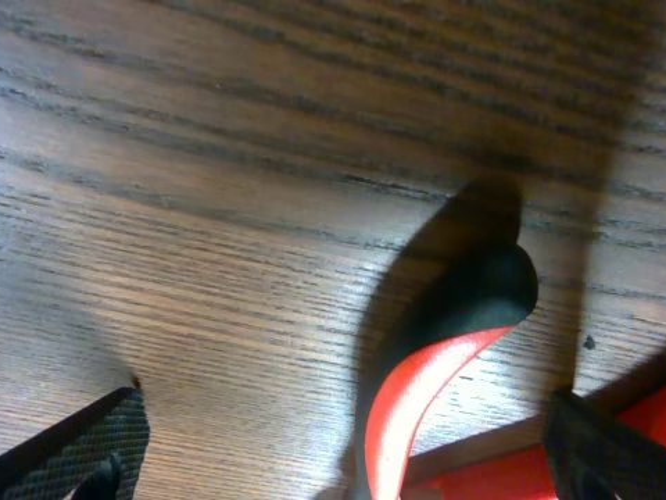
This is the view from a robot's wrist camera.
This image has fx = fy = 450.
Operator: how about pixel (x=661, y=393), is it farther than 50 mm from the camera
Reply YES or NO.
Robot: YES
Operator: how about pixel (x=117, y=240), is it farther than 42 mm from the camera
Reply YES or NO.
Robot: YES
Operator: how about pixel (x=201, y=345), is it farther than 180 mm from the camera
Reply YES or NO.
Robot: NO
